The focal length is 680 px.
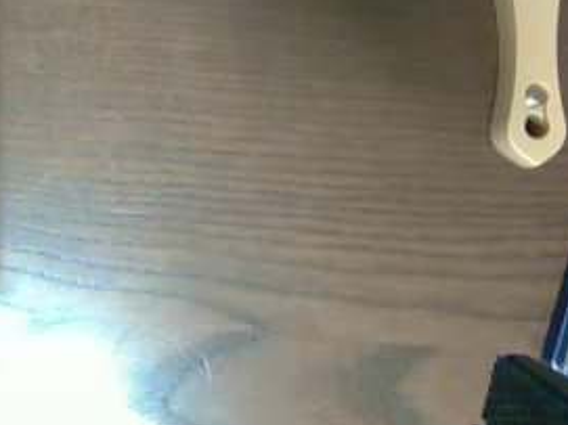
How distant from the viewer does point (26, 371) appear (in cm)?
28.5

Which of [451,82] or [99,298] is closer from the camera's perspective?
[99,298]

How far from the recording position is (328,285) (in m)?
0.306

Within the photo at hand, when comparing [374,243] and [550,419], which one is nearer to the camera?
[550,419]

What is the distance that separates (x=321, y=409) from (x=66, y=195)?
14.5cm

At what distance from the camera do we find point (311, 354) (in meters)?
0.308

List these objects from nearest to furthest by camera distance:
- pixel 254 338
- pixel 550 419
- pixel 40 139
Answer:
pixel 550 419 < pixel 40 139 < pixel 254 338

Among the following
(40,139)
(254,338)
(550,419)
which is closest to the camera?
(550,419)

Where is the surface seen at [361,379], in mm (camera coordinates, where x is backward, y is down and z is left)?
(-312, 72, -32)

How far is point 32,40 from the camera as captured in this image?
10.79 inches

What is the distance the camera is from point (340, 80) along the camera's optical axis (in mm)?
300

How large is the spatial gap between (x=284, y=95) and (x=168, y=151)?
0.182 feet

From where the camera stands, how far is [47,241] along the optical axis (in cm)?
28.2

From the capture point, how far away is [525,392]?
0.310ft

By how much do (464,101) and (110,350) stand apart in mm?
188

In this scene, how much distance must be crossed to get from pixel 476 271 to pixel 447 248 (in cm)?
1.6

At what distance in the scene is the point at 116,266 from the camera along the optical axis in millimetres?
289

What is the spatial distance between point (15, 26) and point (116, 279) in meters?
0.118

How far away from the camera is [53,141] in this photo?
279 mm

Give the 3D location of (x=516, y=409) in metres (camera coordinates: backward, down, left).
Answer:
(-0.097, 0.025, -0.029)

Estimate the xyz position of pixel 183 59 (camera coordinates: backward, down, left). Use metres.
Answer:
(-0.287, -0.066, 0.043)

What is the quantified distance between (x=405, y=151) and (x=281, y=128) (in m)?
0.055

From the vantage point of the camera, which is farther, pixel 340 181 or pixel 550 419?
pixel 340 181
